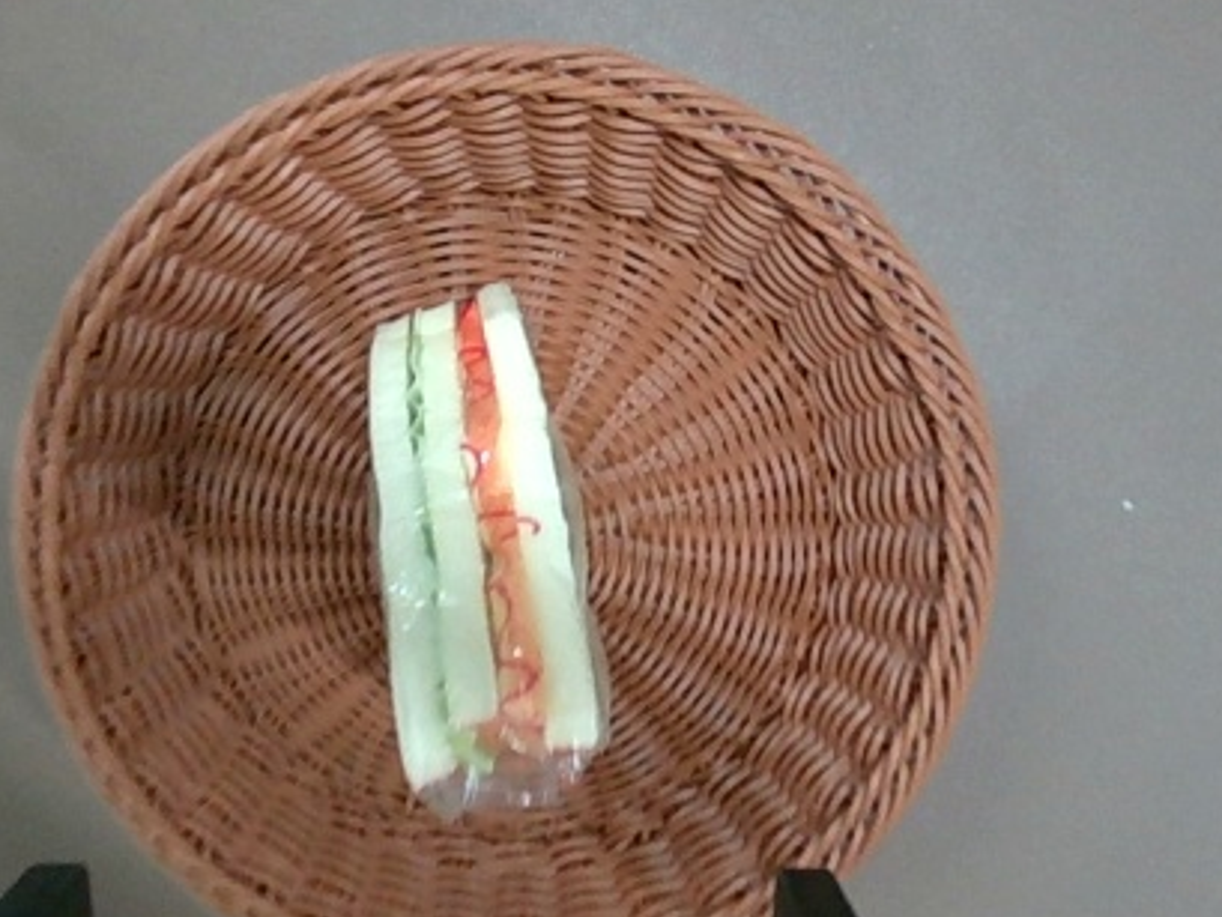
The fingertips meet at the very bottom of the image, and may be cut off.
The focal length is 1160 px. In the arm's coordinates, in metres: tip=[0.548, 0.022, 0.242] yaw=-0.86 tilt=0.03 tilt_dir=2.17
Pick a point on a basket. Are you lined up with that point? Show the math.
Basket: pixel (763, 392)
Going straight down, the gripper lands at: (491, 649)
Offset right in the picture ~ 0.083 m
Offset up in the picture ~ 0.055 m
Picture right, in the arm's axes = (cos(yaw), sin(yaw)) = (cos(-0.86), sin(-0.86)) = (0.652, -0.758)
Picture up, in the arm's axes = (-sin(yaw), cos(yaw)) = (0.758, 0.652)
Move = offset right * picture right + offset up * picture up = 0.083 * (0.652, -0.758) + 0.055 * (0.758, 0.652) = (0.096, -0.027) m
Target = tip + move = (0.548, 0.022) + (0.096, -0.027) = (0.644, -0.005) m
Distance to move = sqrt(0.096**2 + (-0.027)**2) = 0.100 m
Lined up (within 0.02 m)? 0.100 >= 0.02, so no
